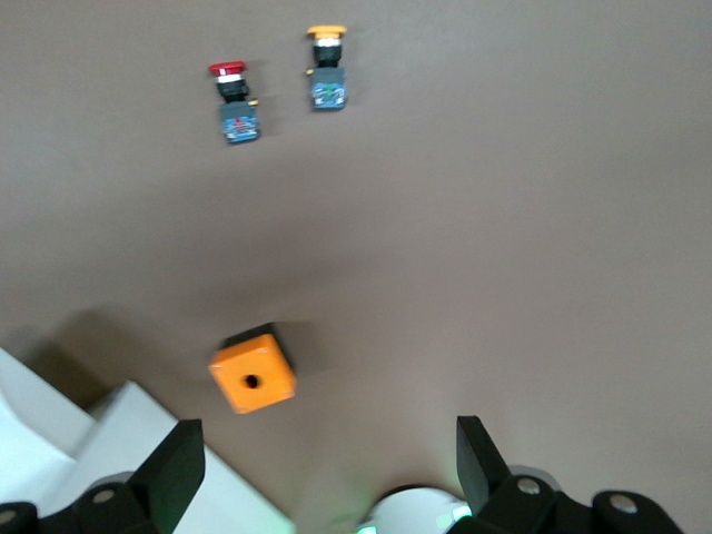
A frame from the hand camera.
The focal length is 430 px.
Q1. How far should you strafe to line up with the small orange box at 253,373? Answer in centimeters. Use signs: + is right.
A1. -11.2

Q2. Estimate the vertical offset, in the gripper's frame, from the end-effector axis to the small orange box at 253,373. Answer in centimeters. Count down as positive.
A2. 10.5

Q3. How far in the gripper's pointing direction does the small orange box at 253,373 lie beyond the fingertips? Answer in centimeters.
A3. 34.2

